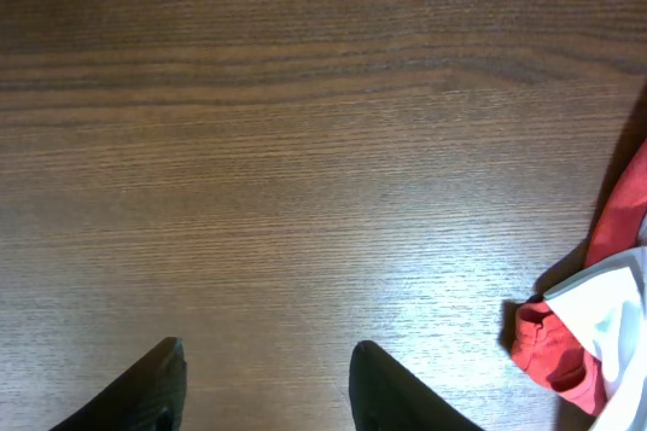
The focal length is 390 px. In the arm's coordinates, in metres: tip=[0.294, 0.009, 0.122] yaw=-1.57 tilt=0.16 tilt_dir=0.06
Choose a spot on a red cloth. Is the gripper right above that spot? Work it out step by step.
Red cloth: pixel (551, 356)
Going straight down, the gripper lands at: (270, 215)
Error right in the picture ≈ 0.169 m
Error up in the picture ≈ -0.081 m
Picture right, in the arm's axes = (cos(yaw), sin(yaw)) = (cos(-1.57), sin(-1.57)) = (0.001, -1.000)
Picture up, in the arm's axes = (-sin(yaw), cos(yaw)) = (1.000, 0.001)
Move = error right * picture right + error up * picture up = 0.169 * (0.001, -1.000) + (-0.081) * (1.000, 0.001) = (-0.081, -0.169) m
Goal = tip + move = (0.294, 0.009) + (-0.081, -0.169) = (0.213, -0.160) m
Distance to move = sqrt((-0.081)^2 + (-0.169)^2) = 0.187 m
Lined up (within 0.02 m)? 0.187 >= 0.02, so no
